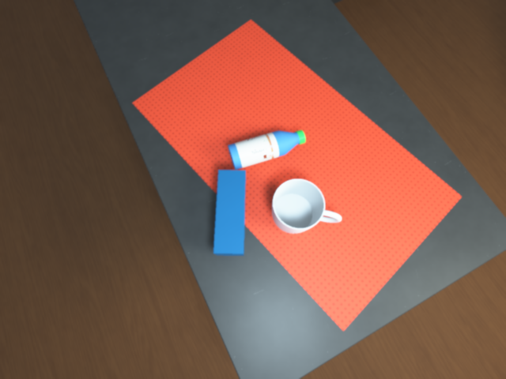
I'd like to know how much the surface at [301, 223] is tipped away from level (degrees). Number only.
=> 0
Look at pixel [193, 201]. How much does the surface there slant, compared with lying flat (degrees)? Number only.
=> 0
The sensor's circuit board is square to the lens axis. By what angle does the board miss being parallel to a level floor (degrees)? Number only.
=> 17
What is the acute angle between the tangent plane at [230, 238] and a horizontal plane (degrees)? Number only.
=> 0
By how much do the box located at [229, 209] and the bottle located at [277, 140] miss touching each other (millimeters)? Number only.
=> 15
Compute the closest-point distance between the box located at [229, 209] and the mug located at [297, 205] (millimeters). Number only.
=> 52
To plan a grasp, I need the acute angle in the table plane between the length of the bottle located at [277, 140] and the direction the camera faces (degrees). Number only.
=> 70
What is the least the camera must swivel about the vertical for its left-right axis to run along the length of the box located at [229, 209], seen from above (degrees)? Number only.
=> 89
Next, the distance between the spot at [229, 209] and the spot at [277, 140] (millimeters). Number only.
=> 177
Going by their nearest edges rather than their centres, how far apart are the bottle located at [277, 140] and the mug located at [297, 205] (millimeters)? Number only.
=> 76
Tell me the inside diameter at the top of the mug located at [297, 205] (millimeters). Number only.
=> 91
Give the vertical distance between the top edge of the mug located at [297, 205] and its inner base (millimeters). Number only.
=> 79
